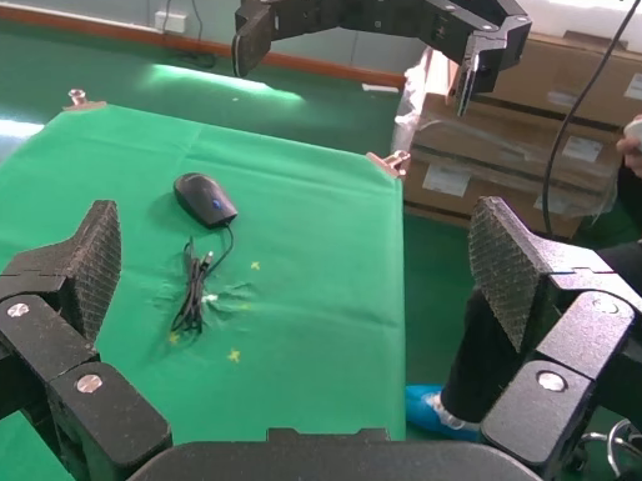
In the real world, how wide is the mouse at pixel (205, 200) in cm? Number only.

6

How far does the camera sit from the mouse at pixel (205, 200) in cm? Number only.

74

